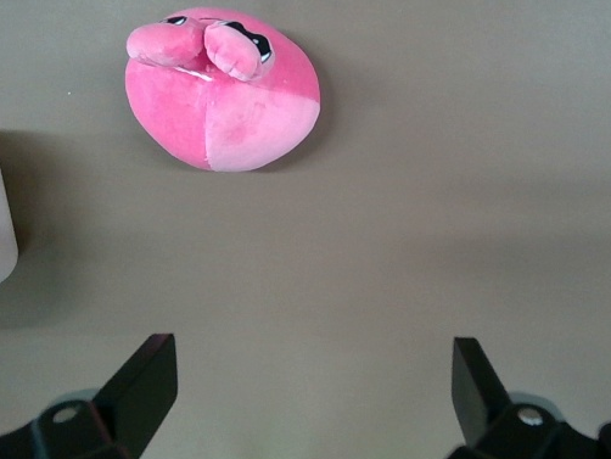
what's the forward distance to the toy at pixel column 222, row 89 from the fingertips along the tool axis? 10.0 inches
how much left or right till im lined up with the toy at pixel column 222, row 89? left by 3.8 inches
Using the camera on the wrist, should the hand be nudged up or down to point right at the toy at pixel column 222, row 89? up
